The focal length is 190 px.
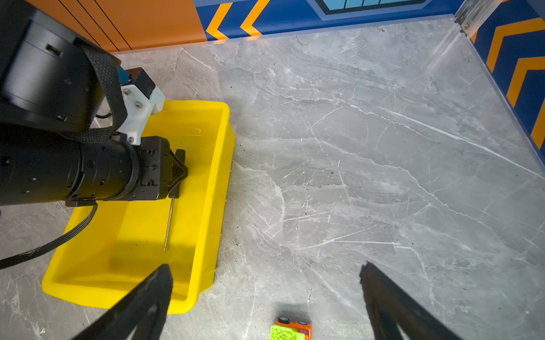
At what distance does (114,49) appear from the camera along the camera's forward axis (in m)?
0.496

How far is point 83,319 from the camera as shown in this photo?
10.27 inches

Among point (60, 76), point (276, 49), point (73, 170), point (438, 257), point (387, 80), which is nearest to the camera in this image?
point (60, 76)

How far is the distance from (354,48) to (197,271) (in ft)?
1.511

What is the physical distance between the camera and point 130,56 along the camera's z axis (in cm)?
45.3

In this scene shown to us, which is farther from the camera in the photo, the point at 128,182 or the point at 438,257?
the point at 438,257

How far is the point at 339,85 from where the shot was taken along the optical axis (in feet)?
1.191

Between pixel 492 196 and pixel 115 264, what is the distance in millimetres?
545

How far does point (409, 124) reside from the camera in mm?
319

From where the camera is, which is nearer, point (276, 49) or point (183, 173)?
point (183, 173)

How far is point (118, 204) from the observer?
292 mm

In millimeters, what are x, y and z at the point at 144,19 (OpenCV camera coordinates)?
(-282, -317, 436)

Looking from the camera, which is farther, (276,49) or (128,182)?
(276,49)

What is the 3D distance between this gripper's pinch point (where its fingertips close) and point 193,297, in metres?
0.141

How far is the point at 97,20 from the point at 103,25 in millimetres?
11

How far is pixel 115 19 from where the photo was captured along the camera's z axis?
1.426 ft

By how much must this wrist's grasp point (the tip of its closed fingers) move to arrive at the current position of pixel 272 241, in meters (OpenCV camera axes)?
(0.007, 0.048, 0.179)

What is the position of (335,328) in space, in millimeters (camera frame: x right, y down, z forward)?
(82, 183, 231)

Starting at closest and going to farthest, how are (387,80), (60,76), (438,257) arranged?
1. (60,76)
2. (438,257)
3. (387,80)

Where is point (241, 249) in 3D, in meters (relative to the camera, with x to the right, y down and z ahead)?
(-0.037, 0.110, 0.274)

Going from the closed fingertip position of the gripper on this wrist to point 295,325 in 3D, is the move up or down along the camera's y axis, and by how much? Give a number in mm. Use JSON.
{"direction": "down", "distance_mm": 124}

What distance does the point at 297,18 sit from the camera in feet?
1.437

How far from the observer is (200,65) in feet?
1.376

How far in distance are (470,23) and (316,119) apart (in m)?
0.421

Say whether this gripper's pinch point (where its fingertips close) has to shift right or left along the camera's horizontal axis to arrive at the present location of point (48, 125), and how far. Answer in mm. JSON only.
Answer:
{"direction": "left", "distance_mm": 139}

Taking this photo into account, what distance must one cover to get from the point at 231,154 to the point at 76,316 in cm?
30.0

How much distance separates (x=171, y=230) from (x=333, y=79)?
37.9cm
